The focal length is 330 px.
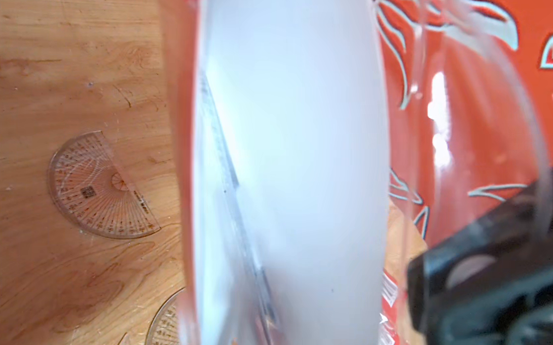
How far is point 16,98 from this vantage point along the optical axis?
275 mm

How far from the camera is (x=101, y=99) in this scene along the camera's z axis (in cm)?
31.9

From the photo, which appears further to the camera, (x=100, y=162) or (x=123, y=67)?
(x=123, y=67)

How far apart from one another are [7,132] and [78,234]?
91mm

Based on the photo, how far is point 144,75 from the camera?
36.5 cm

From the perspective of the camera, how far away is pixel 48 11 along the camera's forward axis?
342 mm

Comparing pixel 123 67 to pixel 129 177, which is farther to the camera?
pixel 123 67

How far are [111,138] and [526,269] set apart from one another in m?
0.31

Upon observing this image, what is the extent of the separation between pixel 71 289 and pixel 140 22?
0.995ft

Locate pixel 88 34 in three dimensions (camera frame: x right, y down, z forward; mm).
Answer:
(-188, -128, 354)

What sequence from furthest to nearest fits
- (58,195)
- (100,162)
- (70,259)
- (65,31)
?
(65,31) > (100,162) > (58,195) > (70,259)

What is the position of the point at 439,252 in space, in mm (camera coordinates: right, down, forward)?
(36, 16, 69)

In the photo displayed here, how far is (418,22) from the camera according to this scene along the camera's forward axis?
491mm

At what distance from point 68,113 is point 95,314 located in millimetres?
163

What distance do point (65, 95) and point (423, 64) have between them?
17.96 inches

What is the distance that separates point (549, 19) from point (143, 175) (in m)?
0.49

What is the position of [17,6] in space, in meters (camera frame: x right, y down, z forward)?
(-0.236, -0.141, 0.327)

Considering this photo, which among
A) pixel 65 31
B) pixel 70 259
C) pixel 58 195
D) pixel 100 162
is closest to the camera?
pixel 70 259

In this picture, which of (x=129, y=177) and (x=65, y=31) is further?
(x=65, y=31)

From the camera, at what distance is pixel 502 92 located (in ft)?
1.45

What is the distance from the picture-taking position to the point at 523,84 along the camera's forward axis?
0.43 m

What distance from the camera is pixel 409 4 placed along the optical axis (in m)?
0.49

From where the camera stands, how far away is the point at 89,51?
0.34 m
